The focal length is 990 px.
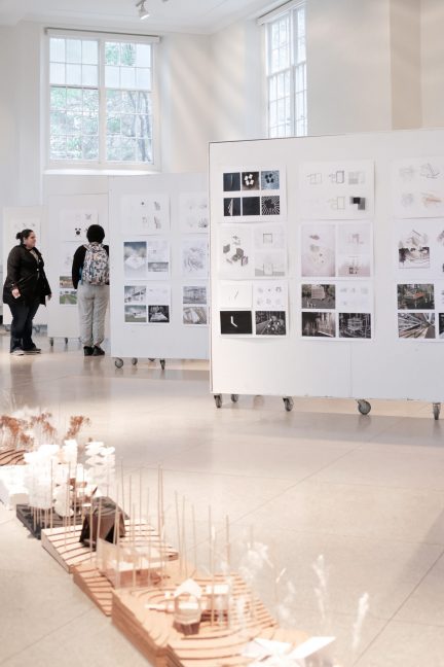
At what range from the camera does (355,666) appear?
329 centimetres

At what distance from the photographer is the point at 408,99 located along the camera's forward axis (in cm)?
1761

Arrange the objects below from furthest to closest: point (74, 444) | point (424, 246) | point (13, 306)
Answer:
point (13, 306) > point (424, 246) > point (74, 444)

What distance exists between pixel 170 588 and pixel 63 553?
33.1 inches

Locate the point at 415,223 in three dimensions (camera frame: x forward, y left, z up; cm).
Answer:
(820, -161, 91)

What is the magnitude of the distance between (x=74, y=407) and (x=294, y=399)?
2.22 meters

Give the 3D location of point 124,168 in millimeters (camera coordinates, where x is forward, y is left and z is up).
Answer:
(24047, 2366, 4018)

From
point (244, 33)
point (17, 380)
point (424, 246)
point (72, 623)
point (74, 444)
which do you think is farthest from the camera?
point (244, 33)

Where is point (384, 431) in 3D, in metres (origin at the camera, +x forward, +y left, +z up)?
(8.03, -1.33, -0.80)

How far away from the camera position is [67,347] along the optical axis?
16609 mm

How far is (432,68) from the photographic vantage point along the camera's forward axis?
57.2 feet

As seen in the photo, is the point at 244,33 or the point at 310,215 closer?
the point at 310,215

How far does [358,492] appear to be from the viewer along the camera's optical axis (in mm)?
5848

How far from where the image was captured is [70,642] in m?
3.58

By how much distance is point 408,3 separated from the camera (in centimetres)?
1741

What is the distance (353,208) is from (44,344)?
10.2m

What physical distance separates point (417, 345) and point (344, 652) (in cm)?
509

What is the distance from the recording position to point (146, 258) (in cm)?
1238

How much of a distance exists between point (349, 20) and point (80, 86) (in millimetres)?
8107

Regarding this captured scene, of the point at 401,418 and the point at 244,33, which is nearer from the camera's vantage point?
the point at 401,418

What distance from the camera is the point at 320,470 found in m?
6.48

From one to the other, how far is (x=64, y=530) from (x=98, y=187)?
1914cm

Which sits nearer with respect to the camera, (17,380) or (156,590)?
(156,590)
